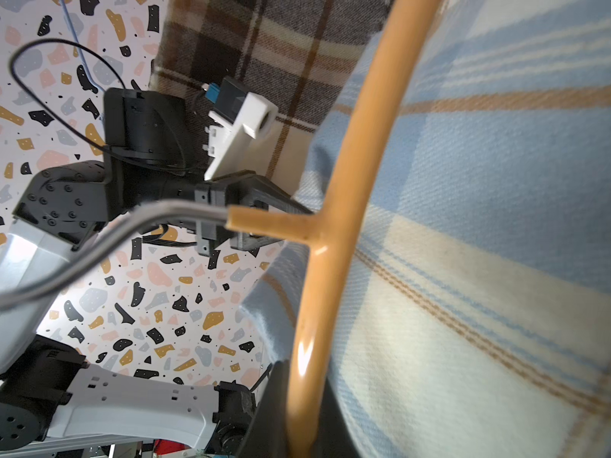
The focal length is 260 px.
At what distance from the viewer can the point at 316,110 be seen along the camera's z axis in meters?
0.299

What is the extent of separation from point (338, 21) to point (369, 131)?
0.299m

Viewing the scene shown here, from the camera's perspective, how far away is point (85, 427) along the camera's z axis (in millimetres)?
319

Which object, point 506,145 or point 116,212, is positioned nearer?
point 506,145

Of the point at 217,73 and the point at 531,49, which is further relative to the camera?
the point at 217,73

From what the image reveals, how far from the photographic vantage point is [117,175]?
0.238m

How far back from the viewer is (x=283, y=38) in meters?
0.287

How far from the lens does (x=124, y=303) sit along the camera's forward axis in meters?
0.636

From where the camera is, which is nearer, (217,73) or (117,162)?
(117,162)

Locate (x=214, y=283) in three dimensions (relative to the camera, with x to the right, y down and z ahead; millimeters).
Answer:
(-251, 138, 696)

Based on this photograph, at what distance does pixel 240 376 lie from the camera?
757mm

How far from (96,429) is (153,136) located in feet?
1.167

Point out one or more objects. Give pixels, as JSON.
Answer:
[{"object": "scarf", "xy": [513, 199]}, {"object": "hanger", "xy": [334, 237]}]

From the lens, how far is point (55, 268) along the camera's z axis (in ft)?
0.830

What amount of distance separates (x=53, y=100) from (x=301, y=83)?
0.605m

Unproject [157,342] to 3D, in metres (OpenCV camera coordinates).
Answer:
(-0.393, 0.280, 0.671)

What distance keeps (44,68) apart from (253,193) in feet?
2.156

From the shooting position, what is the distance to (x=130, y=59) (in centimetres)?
57.2
